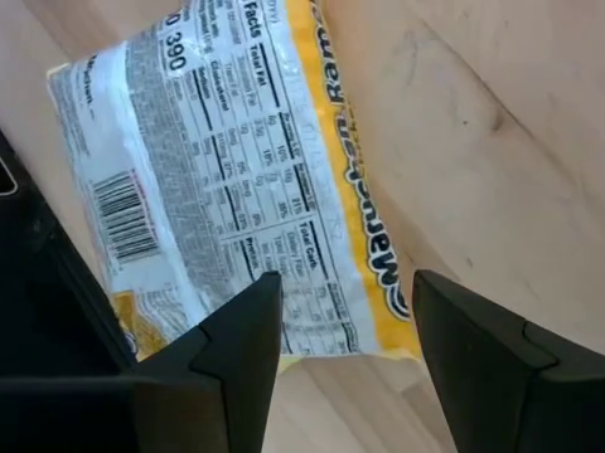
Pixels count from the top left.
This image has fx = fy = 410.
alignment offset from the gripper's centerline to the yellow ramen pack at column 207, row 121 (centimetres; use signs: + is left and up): (4.3, 4.1)
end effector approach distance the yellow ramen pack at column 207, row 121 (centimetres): 2.8
